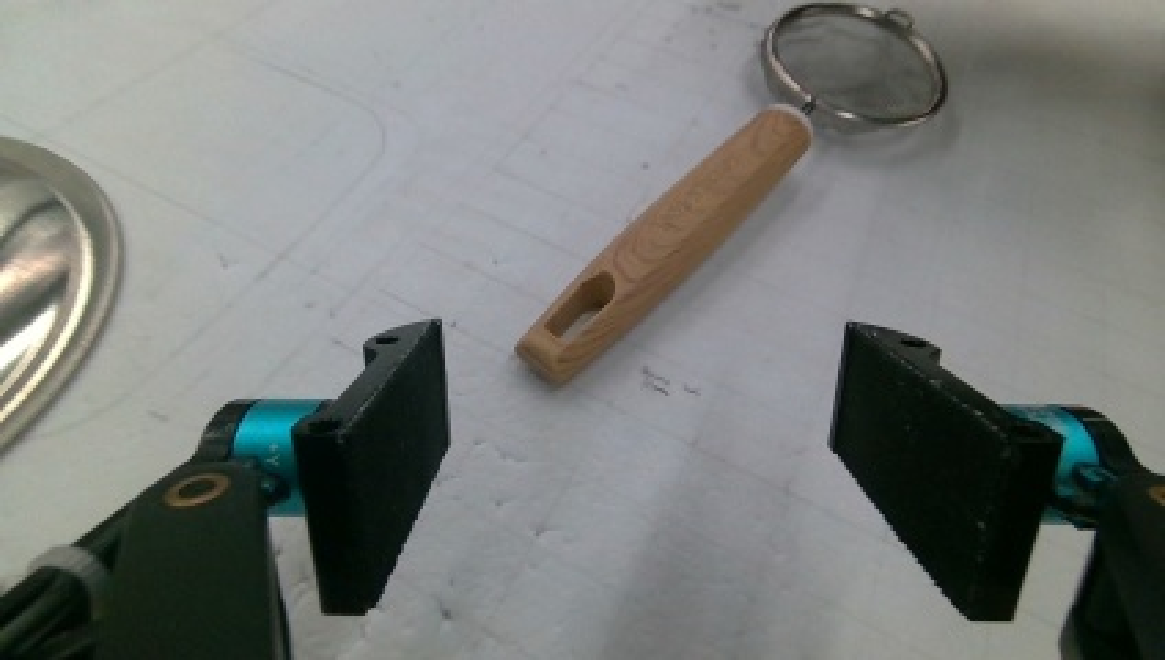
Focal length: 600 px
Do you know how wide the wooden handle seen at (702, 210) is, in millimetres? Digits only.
20
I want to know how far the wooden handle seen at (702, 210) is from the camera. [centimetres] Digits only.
16.9
